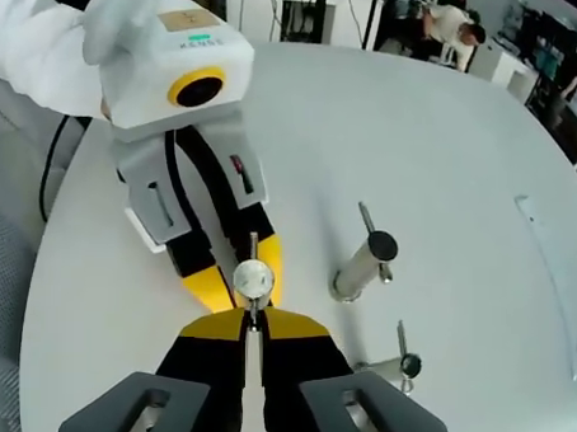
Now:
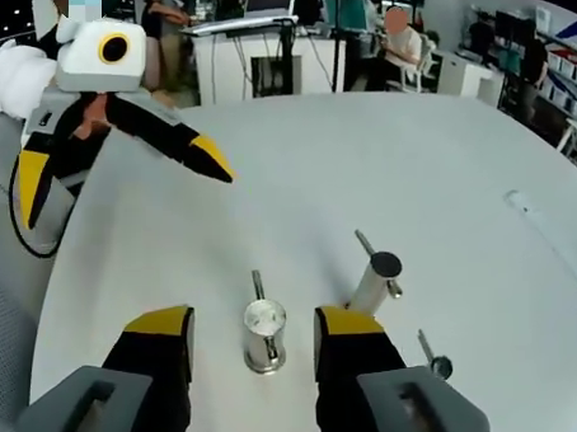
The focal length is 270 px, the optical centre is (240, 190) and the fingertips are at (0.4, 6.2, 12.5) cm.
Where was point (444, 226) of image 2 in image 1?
[446, 216]
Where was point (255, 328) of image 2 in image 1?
[242, 289]
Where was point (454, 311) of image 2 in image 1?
[436, 309]
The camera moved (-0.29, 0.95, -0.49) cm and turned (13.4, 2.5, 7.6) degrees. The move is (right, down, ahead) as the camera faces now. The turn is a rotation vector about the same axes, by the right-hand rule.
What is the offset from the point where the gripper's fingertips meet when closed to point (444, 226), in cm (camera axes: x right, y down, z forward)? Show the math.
Same point in image 1: (446, 216)
Lens distortion: too large to triangulate
Depth ≈ 22.1 cm
Right of the camera ≈ 21.3 cm
Down from the camera ≈ 3.8 cm
Offset = (right, down, depth) − fingertips = (21.3, 3.8, 22.1) − (0.4, 6.2, 12.5) = (20.9, -2.4, 9.6) cm
Would closing now pinch that exact spot? no
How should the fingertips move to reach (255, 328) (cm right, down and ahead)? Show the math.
Same point in image 1: (242, 289)
Lens distortion: too large to triangulate
Depth ≈ 10.5 cm
Right of the camera ≈ 0.6 cm
Down from the camera ≈ 5.9 cm
Offset = (right, down, depth) − fingertips = (0.6, 5.9, 10.5) − (0.4, 6.2, 12.5) = (0.2, -0.3, -2.0) cm
Would closing now pinch that exact spot? yes
